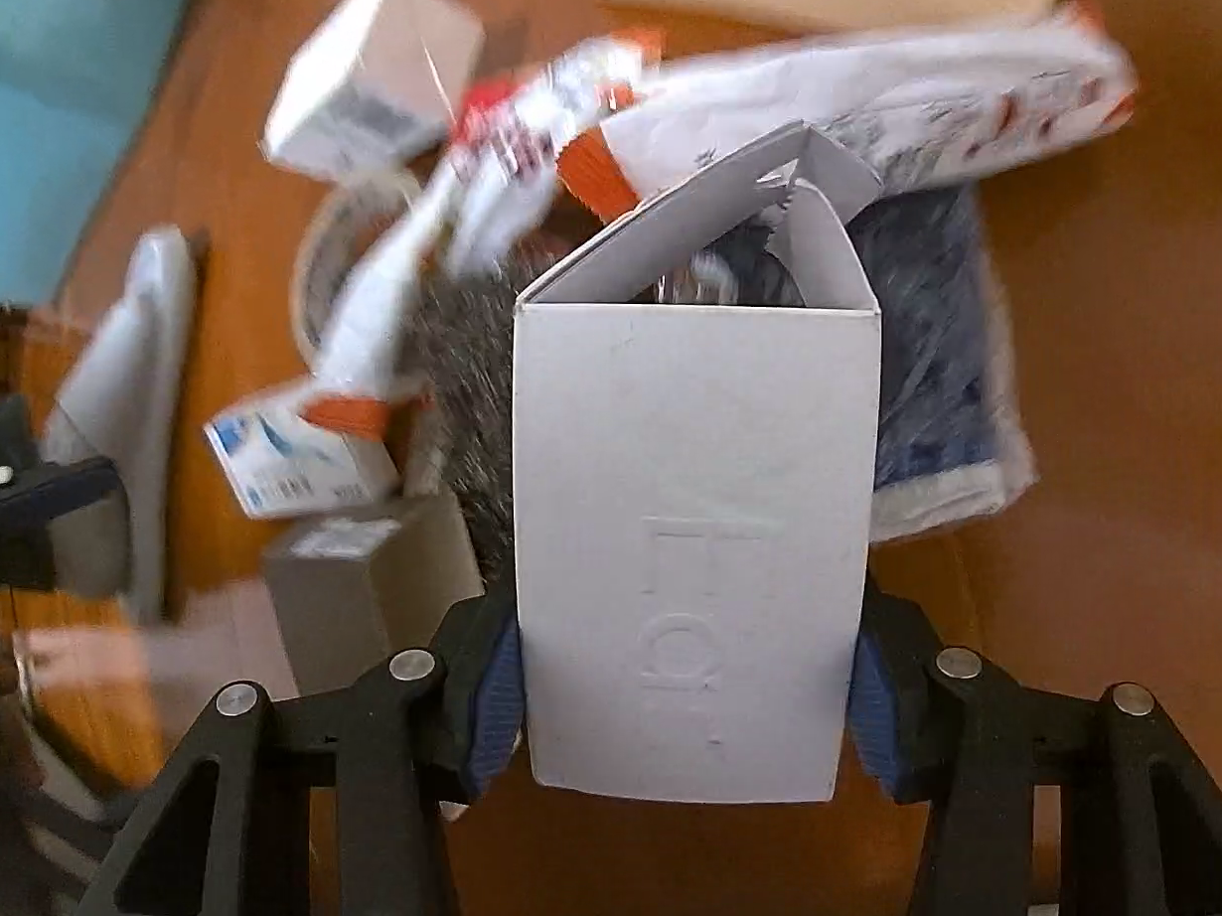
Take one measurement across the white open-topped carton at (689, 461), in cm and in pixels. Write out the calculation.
Actual span: about 5.7 cm
Edge pixels: (513, 461), (873, 461)
Span in pixels = 873 - 513 = 360 px
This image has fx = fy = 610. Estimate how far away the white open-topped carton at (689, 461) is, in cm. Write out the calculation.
Depth = focal length * actual span / span in pixels = 610 * 5.7 / 360 = 9.7 cm
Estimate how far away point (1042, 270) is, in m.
0.16
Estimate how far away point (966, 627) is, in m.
0.16
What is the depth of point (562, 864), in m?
0.19
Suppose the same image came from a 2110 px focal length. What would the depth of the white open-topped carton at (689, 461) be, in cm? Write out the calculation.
Depth = focal length * actual span / span in pixels = 2110 * 5.7 / 360 = 33.4 cm
